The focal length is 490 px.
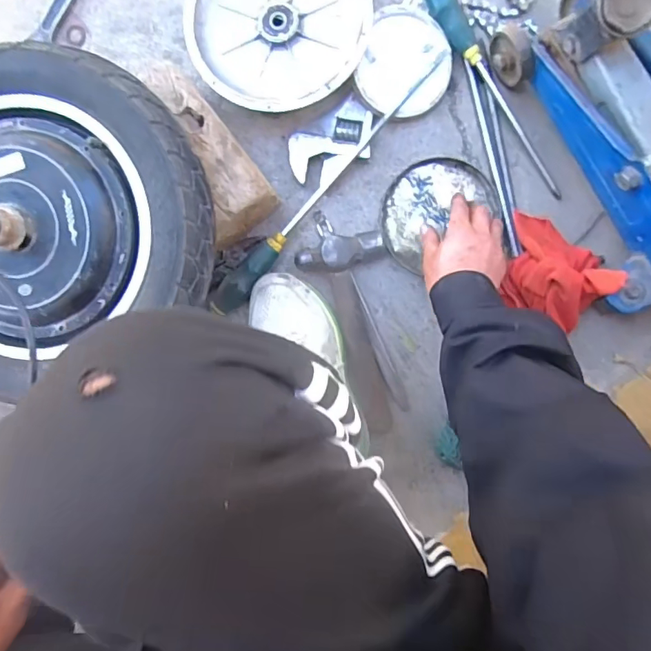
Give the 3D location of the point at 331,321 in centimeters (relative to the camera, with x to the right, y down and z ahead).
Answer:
(0.7, -0.5, 61.7)

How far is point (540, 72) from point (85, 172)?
19.65 inches

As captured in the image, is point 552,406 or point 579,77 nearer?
point 552,406

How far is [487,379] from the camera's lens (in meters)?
0.409

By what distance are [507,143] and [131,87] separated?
436 mm

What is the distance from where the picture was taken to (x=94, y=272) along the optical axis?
492mm

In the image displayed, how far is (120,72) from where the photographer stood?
1.583ft

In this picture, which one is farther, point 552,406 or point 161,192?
point 161,192

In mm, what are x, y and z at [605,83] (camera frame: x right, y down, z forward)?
(287, -248, 503)

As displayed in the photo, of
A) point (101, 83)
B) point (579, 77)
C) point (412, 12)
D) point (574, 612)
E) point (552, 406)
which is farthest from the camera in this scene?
point (412, 12)

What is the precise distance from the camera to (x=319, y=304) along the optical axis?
0.615m

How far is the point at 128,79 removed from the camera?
0.483 meters

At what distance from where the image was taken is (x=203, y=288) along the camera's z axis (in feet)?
1.655

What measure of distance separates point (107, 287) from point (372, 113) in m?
0.370

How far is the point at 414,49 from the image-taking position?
23.19 inches

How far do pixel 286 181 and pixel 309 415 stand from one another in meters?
0.481

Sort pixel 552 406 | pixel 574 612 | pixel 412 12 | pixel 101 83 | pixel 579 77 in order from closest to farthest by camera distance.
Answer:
pixel 574 612 → pixel 552 406 → pixel 101 83 → pixel 579 77 → pixel 412 12

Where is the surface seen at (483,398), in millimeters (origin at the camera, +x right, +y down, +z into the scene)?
(128, 59, 399)

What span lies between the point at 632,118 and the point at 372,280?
1.059ft

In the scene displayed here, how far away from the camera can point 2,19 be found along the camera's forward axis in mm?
631

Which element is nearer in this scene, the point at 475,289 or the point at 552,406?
the point at 552,406

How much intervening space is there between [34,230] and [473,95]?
0.524m

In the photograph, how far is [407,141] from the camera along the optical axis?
0.620 m
